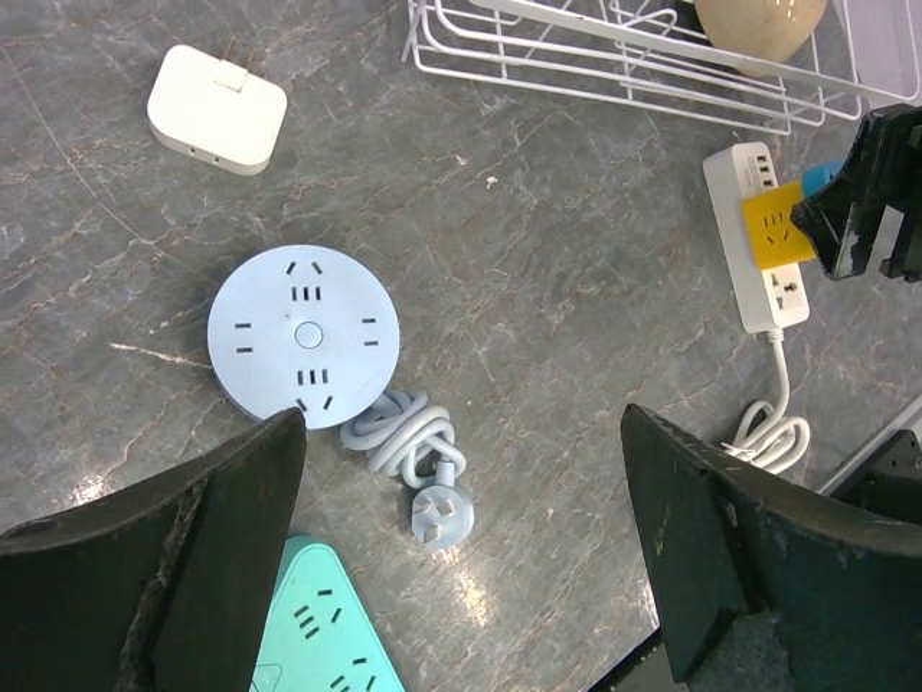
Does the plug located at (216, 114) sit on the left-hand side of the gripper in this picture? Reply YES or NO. YES.
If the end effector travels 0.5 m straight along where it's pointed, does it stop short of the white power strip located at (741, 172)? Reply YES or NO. NO.
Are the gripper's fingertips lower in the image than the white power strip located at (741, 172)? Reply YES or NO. YES.
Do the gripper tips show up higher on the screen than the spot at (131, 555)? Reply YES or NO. YES.
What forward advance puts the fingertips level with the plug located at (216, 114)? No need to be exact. About 0.21 m.
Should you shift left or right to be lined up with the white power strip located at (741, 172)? Right.
